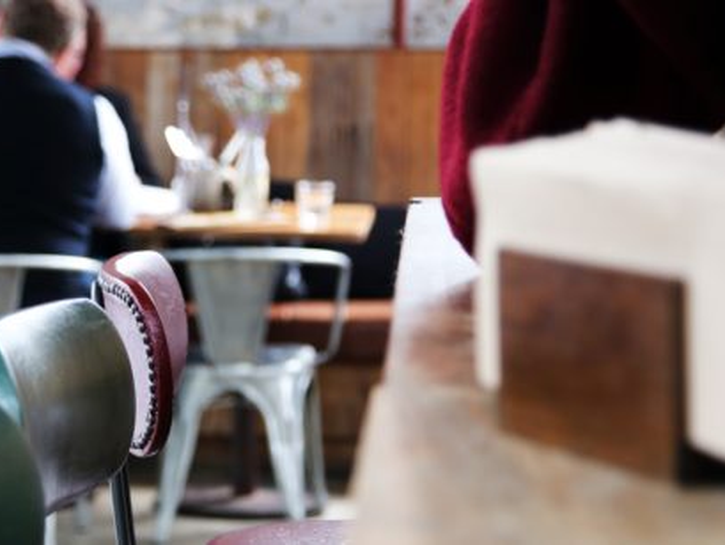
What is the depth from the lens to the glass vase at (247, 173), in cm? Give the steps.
Edges: (253, 131), (248, 219)
True size across the view ≈ 22.2 cm
Size in pixels = √((253 − 248)² + (219 − 131)²) = 88 px
Focal length ≈ 1890 px
Distance = focal length × true size ÷ size in pixels = 1890 × 22.2 ÷ 88 = 476.8 cm
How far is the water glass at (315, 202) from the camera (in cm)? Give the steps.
Edges: (313, 179), (313, 231)
True size across the view ≈ 13.0 cm
Size in pixels = 231 − 179 = 52 px
Distance = focal length × true size ÷ size in pixels = 1890 × 13.0 ÷ 52 = 472.5 cm
